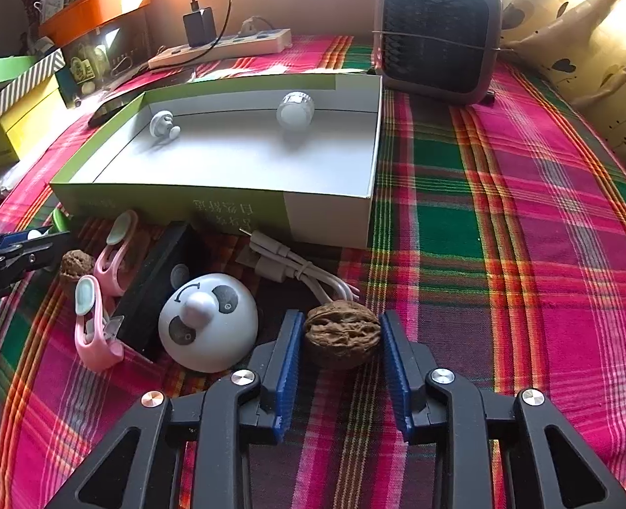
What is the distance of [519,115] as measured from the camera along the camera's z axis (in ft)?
0.784

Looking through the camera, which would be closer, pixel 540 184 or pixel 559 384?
pixel 559 384

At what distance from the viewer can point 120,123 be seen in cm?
23.0

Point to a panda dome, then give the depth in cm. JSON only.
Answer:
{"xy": [207, 321], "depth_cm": 11.4}

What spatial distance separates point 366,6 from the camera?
400 millimetres

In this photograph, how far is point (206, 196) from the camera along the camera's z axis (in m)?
0.143

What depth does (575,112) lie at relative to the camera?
10.24 inches

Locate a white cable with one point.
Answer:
(301,272)

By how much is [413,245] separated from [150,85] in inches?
16.04

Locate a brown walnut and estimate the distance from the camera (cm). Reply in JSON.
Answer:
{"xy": [342, 339], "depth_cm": 10.6}

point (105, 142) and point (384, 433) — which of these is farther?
point (105, 142)

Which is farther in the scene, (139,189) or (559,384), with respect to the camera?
(139,189)

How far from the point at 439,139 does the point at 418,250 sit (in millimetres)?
116

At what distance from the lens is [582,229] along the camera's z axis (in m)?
0.145

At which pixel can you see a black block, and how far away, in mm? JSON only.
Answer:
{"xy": [158, 282], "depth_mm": 122}

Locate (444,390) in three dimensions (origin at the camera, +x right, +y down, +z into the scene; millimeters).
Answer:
(34, 37, 71)

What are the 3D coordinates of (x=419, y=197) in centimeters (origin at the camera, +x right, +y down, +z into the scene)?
(6.3, -3.3, 17.1)

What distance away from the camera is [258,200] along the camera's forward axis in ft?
0.450

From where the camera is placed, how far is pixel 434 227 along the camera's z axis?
157 millimetres

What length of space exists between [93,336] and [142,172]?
0.150 meters

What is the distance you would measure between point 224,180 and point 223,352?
0.393ft
